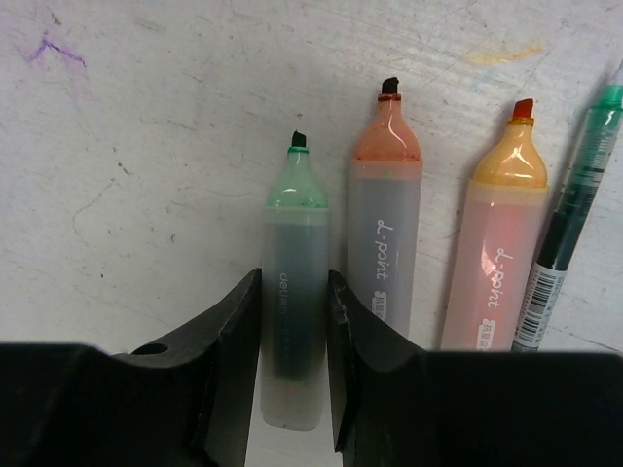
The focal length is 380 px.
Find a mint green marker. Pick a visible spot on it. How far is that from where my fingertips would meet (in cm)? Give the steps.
Where the fingertips would meet: at (295, 281), depth ≈ 14.9 cm
Mint green marker: at (295, 253), depth ≈ 12.9 cm
Forward = object depth - fingertip depth = 12.9 - 14.9 = -2.0 cm
Right of the fingertips ≈ 0.1 cm
Down from the fingertips ≈ -1.2 cm
Distance = √(forward² + right² + down²) = √((-2.0)² + 0.1² + (-1.2)²) = 2.3 cm
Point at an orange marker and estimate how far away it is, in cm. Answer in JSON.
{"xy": [507, 192], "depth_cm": 11.6}
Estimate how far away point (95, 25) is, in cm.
13.6
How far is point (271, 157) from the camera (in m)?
0.140
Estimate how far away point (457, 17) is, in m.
0.117
